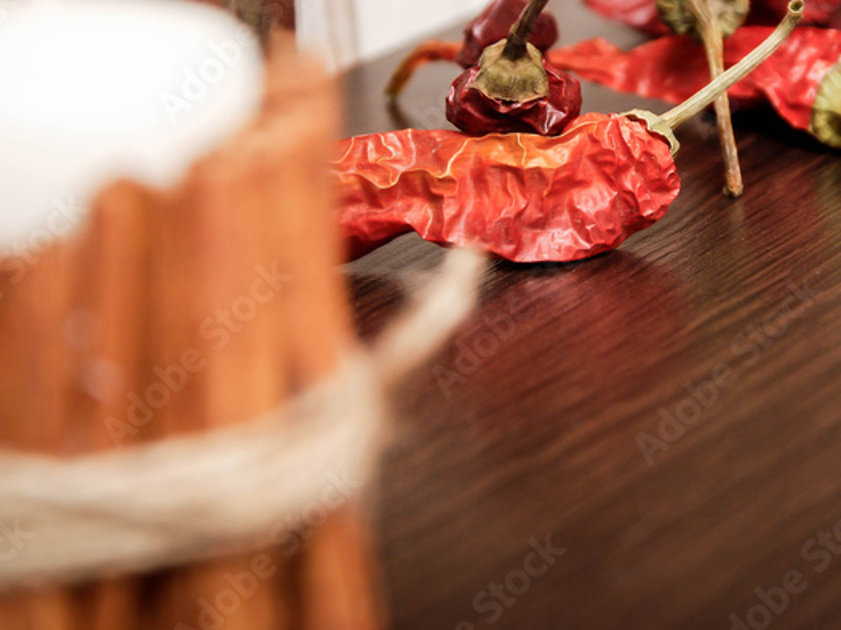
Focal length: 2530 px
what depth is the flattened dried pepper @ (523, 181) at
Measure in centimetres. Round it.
The depth is 45 centimetres.
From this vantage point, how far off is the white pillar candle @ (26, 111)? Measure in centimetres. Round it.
Approximately 33 centimetres.
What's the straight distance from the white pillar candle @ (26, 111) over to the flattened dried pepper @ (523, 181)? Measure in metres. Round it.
The distance is about 0.14 metres.
